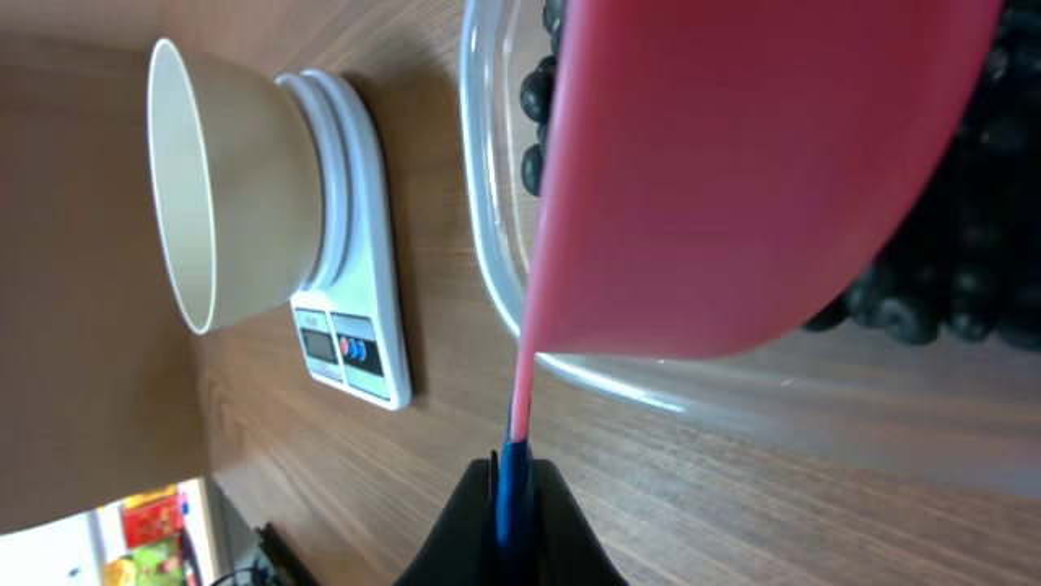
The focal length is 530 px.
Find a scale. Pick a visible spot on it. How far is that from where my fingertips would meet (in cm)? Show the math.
Where the fingertips would meet: at (514, 485), depth ≈ 9.5 cm
Scale: at (345, 300), depth ≈ 34.0 cm
Forward = object depth − fingertip depth = 34.0 − 9.5 = 24.5 cm
Right of the fingertips ≈ -10.9 cm
Down from the fingertips ≈ -3.0 cm
Total distance = √(forward² + right² + down²) = √(24.5² + (-10.9)² + (-3.0)²) = 27.0 cm
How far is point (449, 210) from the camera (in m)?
0.280
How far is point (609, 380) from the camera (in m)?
0.120
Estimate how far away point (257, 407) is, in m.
0.663
